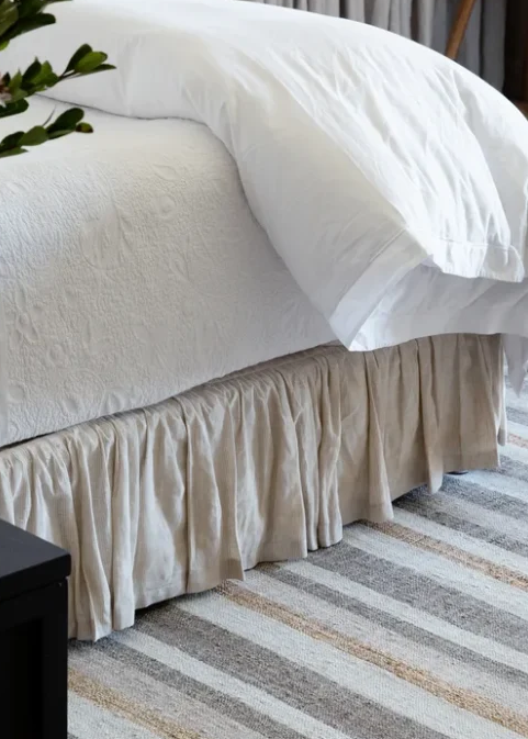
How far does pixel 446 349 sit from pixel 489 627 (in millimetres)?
456

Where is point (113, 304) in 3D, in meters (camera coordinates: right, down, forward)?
(-0.17, -0.07, 1.51)

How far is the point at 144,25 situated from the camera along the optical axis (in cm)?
174

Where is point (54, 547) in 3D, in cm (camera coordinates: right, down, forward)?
(-14, 12, 90)

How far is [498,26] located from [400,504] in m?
3.55

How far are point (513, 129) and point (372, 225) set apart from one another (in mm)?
397

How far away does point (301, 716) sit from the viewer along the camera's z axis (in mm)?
1471

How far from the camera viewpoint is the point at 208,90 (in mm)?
1639

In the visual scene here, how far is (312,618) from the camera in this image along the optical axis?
1666 mm

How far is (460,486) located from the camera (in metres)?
2.03

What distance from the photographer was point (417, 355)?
192 cm

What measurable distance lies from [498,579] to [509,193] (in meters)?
0.51

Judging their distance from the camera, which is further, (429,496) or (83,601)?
(429,496)

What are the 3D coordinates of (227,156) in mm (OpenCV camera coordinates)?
(-44, -260, 1636)

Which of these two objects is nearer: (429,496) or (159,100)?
(159,100)

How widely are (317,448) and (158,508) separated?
274 mm

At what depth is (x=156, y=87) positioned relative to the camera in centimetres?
169

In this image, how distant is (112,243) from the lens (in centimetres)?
151

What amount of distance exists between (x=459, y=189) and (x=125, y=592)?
647mm

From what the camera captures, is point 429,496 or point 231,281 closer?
point 231,281

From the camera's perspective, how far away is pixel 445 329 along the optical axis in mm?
1779
